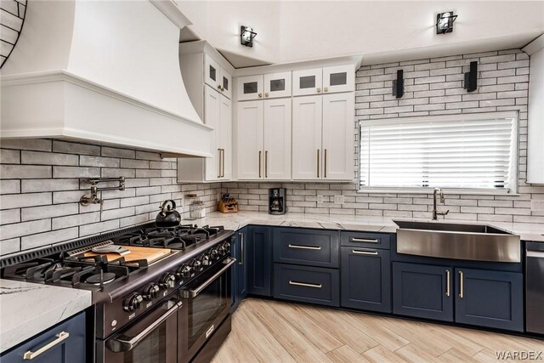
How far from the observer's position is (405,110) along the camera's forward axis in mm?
3125

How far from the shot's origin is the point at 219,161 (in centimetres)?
296

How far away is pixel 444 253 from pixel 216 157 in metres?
2.31

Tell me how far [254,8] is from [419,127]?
2.23m

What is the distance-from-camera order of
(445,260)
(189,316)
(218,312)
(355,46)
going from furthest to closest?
(355,46), (445,260), (218,312), (189,316)

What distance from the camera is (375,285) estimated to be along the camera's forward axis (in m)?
2.62

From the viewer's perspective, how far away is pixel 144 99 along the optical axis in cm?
162

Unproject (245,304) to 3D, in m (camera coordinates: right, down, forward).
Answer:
(-0.28, 1.28, 2.89)

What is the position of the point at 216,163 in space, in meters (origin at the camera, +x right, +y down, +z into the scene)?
(-0.58, -0.19, 2.89)

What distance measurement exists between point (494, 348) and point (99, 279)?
2.82 m

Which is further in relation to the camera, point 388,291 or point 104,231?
point 388,291

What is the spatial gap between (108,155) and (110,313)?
1.22 metres

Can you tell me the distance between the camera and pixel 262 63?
10.2ft

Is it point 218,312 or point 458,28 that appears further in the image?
point 458,28

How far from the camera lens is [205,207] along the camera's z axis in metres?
3.22

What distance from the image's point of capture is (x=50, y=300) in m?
0.98

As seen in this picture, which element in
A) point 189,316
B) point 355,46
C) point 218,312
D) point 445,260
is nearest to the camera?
point 189,316

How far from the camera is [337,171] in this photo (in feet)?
9.91

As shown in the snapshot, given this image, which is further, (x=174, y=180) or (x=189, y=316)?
(x=174, y=180)

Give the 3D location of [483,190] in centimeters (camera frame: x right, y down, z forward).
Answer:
(221, 10, 290)

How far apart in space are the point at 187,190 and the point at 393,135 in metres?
2.40

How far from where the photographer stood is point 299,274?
2826mm

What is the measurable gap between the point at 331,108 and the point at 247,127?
1.00 metres
